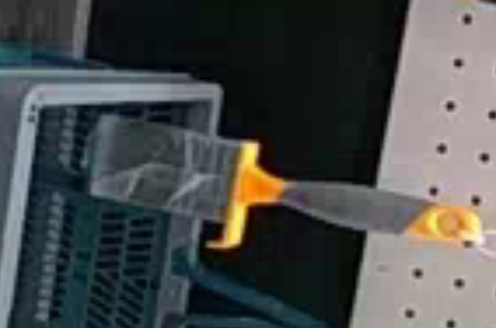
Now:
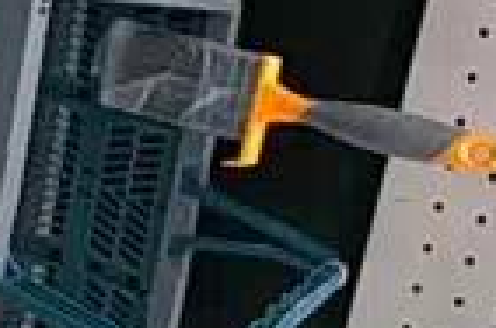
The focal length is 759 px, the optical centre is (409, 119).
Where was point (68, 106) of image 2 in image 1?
[61, 193]
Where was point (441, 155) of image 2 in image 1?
[412, 226]
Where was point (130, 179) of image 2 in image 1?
[123, 262]
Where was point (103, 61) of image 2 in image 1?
[92, 154]
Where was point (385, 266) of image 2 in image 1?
out of view
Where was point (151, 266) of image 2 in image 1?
out of view
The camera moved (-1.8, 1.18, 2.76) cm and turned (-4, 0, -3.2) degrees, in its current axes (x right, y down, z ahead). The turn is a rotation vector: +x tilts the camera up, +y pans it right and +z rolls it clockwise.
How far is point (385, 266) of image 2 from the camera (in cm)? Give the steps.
Same point in image 1: out of view, so can't triangulate
Estimated depth: about 50.4 cm
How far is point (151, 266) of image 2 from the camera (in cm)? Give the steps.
Same point in image 1: out of view, so can't triangulate
Estimated depth: about 51.5 cm
